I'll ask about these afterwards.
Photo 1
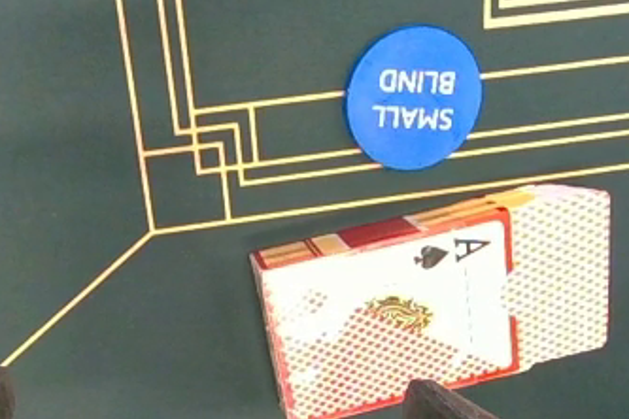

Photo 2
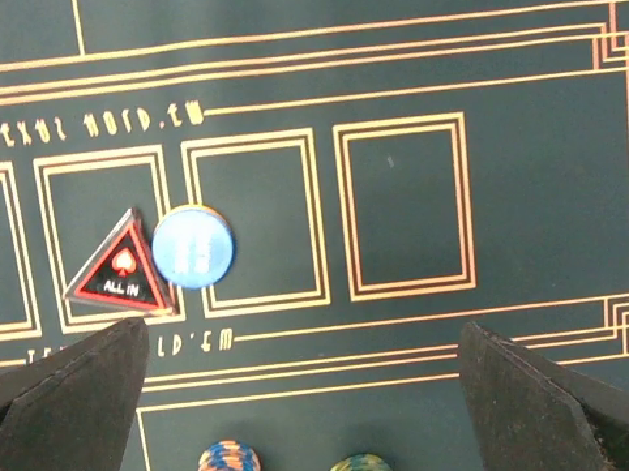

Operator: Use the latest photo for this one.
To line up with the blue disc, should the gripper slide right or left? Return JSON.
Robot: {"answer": "left"}
